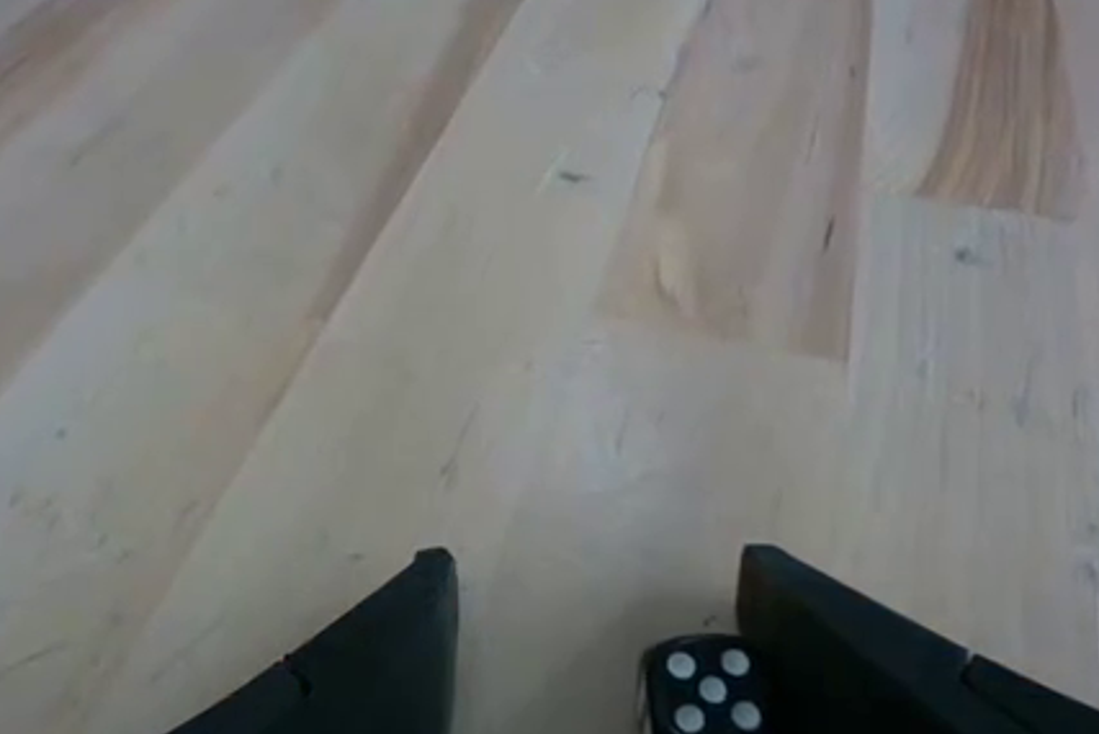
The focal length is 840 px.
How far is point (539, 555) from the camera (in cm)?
11.6
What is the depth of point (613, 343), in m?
0.139
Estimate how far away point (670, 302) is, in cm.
14.5
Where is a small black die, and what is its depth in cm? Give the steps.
Location: (703, 688)
Edge pixels: (639, 717), (765, 708)
Span in the image = sqrt((765 - 639)**2 + (717 - 708)**2) = 126 px
True span ~ 1.4 cm
Depth = focal length * true span / span in the image = 840 * 1.4 / 126 = 9.3 cm
